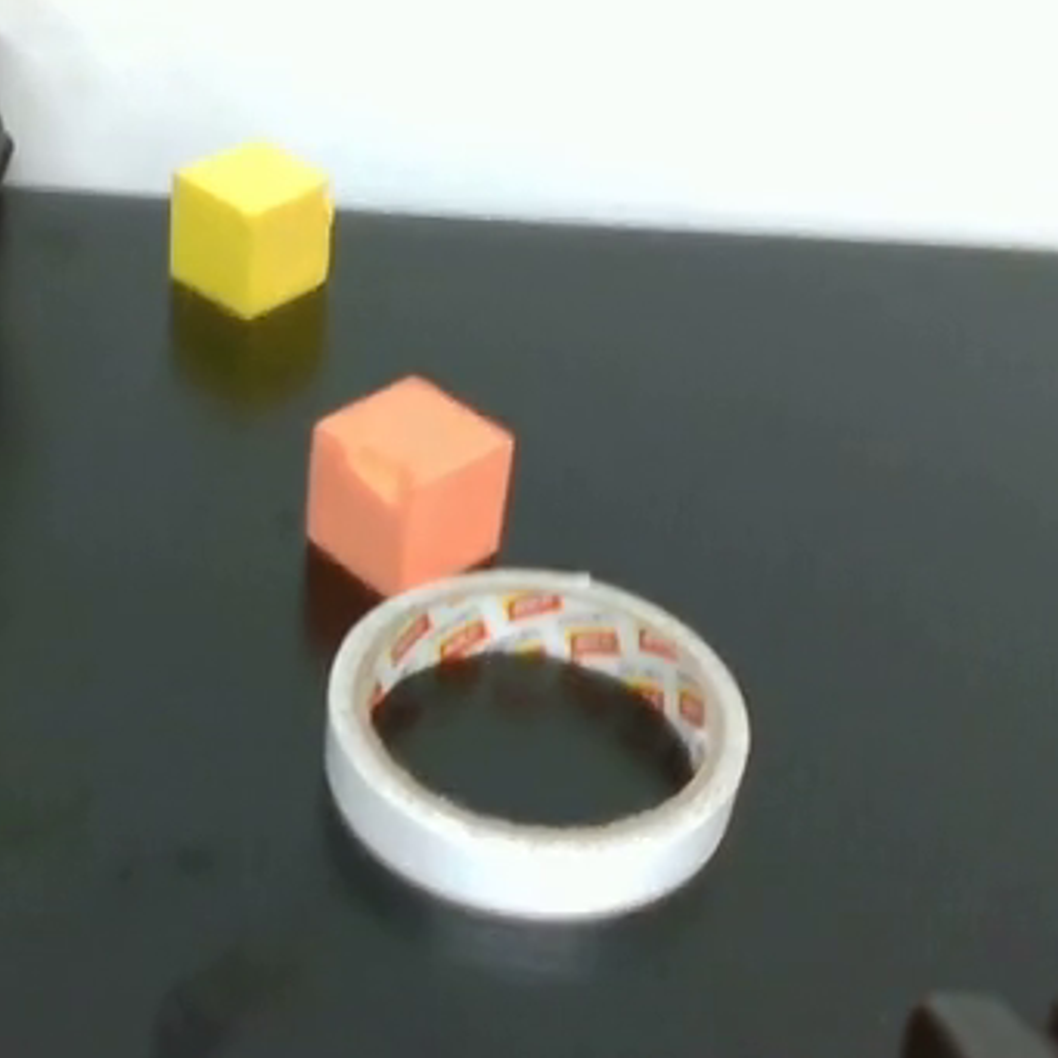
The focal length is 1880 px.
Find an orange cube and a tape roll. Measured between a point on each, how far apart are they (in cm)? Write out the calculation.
Orange cube: pixel (411, 473), depth: about 50.0 cm
Tape roll: pixel (494, 867), depth: about 43.2 cm
Difference in the image plane: about 9.8 cm
Depth difference = 50.0 - 43.2 = 6.8 cm
Straight-line distance = sqrt(difference in the image plane^2 + depth difference^2) = sqrt(9.8^2 + 6.8^2) = 11.9 cm
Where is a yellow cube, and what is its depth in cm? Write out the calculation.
Position in the image: (252, 209)
Edges: (251, 144), (251, 318)
Apparent size = 318 - 144 = 174 px
Actual size: about 6.0 cm
Distance = focal length * actual size / apparent size = 1880 * 6.0 / 174 = 64.8 cm
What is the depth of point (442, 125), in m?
0.694
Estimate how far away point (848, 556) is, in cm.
54.9
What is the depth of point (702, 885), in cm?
44.5
